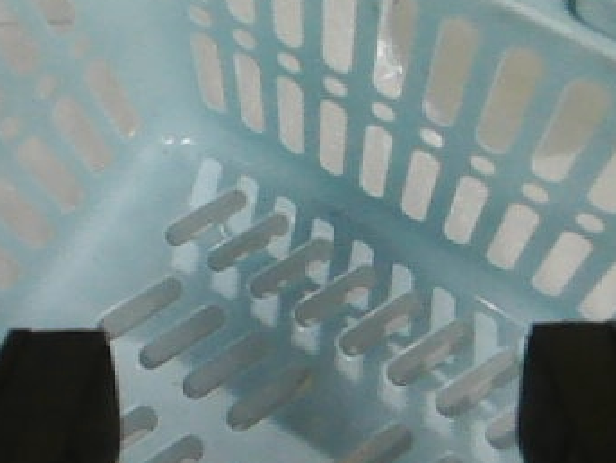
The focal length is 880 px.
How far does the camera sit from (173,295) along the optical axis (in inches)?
14.54

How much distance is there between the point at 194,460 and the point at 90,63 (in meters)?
0.155

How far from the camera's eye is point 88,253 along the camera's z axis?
1.227 feet

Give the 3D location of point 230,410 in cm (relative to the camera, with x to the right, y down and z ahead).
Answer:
(-3.0, 6.9, 35.3)

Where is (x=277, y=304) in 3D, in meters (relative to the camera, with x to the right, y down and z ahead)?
(-0.013, 0.030, 0.367)

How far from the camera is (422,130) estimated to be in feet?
0.961

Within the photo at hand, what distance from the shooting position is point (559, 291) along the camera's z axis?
334 millimetres

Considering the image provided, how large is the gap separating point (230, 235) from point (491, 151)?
0.443ft

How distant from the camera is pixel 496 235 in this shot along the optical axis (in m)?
0.328

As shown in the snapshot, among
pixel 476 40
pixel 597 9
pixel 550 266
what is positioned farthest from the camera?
pixel 550 266

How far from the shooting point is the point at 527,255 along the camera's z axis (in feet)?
1.068

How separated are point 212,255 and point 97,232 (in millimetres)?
50

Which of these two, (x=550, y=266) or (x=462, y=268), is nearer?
(x=550, y=266)

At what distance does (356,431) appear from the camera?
0.349 m

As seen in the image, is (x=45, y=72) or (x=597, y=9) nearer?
(x=597, y=9)

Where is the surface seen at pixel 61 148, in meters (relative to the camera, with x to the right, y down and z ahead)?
(-0.093, -0.032, 0.333)

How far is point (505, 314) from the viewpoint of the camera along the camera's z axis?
1.182 ft

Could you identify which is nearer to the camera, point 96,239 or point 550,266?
point 550,266

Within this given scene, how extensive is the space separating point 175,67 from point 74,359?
255 millimetres

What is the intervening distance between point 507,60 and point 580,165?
4.2cm

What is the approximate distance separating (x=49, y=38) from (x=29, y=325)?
0.127m

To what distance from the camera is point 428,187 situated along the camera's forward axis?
12.83 inches

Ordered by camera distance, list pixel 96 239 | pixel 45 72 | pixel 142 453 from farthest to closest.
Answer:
pixel 96 239 → pixel 142 453 → pixel 45 72
